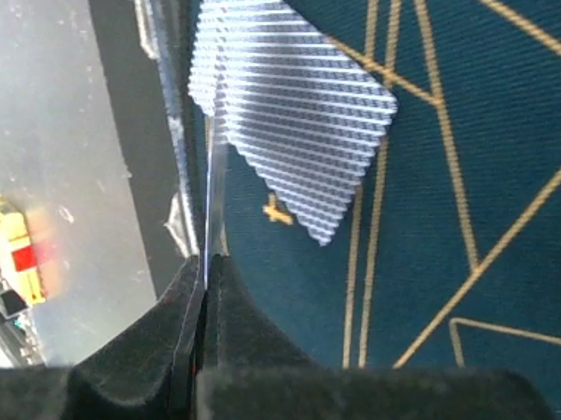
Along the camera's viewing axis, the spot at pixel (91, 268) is 41.9 centimetres out.
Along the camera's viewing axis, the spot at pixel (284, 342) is 9.0 centimetres out.
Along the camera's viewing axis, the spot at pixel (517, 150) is 13.2 centimetres out.
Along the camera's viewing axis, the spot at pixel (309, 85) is 17.4 centimetres out.
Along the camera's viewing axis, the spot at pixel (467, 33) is 13.1 centimetres out.
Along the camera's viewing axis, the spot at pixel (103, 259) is 39.0 centimetres out.
